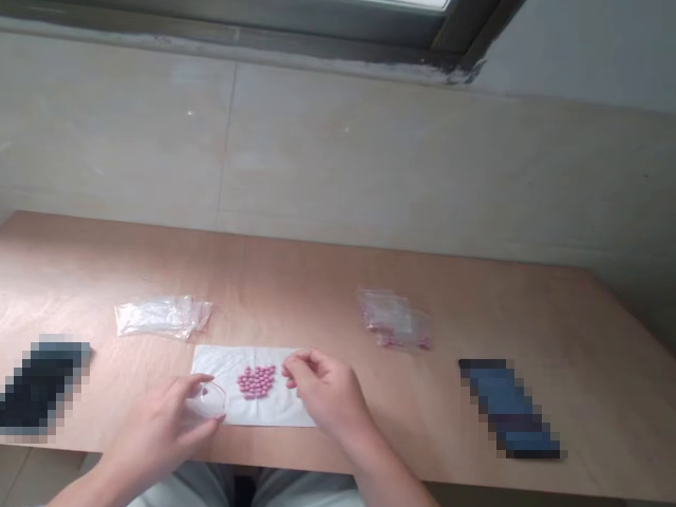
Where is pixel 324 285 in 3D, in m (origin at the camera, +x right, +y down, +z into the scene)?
(-0.025, 0.076, 0.639)

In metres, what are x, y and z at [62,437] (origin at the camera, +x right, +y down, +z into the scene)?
(-0.302, 0.275, 0.295)

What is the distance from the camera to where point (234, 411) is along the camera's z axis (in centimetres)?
39.5

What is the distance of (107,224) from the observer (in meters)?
0.605

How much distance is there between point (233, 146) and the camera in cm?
55.0

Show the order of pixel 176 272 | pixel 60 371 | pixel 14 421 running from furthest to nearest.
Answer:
pixel 176 272 > pixel 60 371 > pixel 14 421

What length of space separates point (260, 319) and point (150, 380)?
0.202m

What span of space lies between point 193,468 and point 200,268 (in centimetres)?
39.7

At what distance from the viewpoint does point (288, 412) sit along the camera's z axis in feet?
1.364

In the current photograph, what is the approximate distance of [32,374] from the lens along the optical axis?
0.316m

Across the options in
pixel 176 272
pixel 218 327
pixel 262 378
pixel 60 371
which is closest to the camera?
pixel 60 371

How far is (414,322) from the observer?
1.977 ft

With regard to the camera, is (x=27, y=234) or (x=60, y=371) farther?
(x=27, y=234)

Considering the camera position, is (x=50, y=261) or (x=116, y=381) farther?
(x=50, y=261)

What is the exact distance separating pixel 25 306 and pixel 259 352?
36.7 centimetres

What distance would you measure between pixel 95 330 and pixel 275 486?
372 millimetres

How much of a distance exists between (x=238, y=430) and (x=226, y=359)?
119 millimetres

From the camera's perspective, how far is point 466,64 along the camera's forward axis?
0.533 metres

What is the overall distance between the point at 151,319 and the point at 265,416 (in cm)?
24.0

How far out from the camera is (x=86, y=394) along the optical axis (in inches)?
13.25

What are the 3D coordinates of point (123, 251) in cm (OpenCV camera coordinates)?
(-38.7, -1.0, 55.9)

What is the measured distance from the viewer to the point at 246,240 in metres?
0.690

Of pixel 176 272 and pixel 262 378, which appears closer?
pixel 262 378
